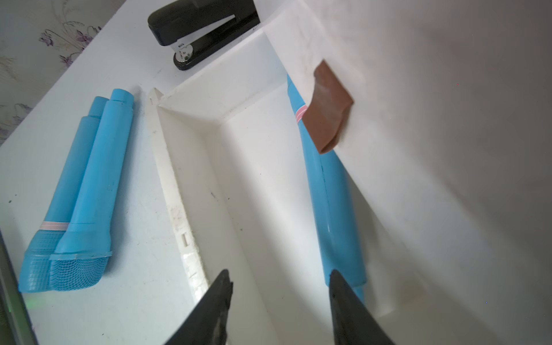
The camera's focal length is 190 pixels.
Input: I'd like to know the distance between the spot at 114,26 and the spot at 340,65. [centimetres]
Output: My estimate is 47.3 cm.
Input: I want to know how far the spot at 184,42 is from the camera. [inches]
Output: Depth: 10.1 in.
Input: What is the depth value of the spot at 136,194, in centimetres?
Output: The depth is 25.0 cm.
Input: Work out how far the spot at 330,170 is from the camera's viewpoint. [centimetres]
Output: 15.4 cm, roughly.
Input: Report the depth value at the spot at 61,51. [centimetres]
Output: Depth: 38.4 cm.
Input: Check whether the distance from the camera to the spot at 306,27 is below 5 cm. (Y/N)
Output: N.
